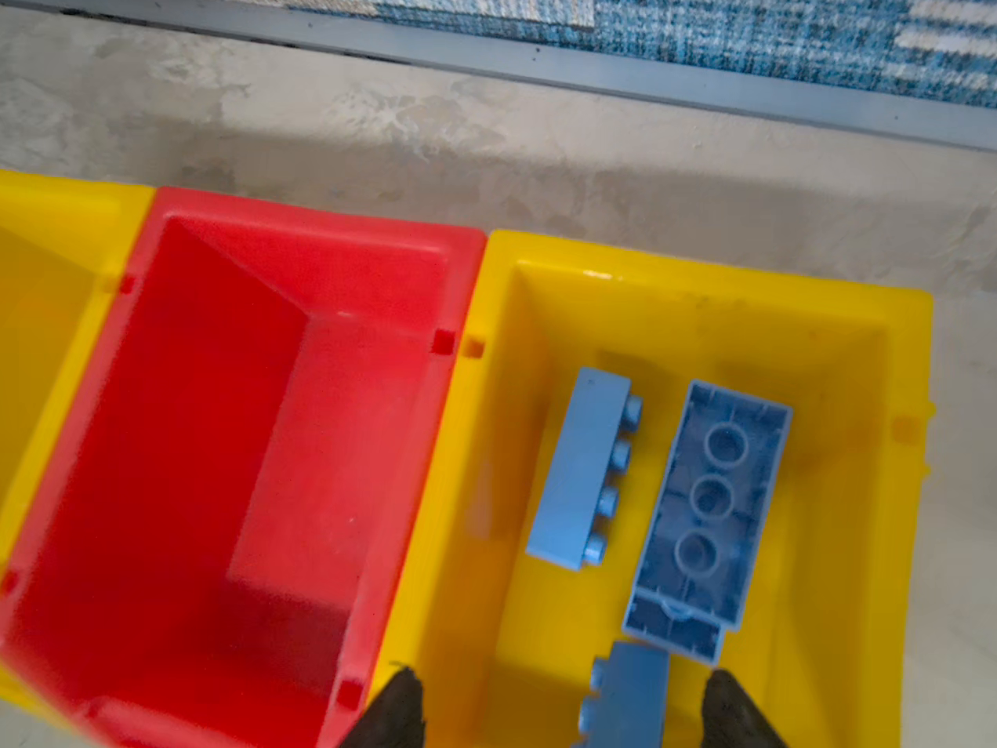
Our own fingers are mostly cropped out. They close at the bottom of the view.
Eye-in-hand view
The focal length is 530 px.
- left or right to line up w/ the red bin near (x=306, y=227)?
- Left, as far as I can tell.
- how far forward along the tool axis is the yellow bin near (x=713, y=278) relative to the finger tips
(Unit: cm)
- Roughly 8.1 cm.
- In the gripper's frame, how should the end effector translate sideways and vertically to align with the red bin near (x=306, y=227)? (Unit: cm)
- The alignment correction needed for the red bin near (x=306, y=227) in the gripper's frame is 8.3 cm to the left and 6.3 cm up.
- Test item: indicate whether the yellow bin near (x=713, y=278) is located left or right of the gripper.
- Right, as far as I can tell.
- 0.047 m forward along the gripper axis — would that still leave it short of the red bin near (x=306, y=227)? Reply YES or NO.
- YES
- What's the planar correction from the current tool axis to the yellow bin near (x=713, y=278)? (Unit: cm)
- It's 4.0 cm to the right and 5.5 cm up in the gripper's frame.
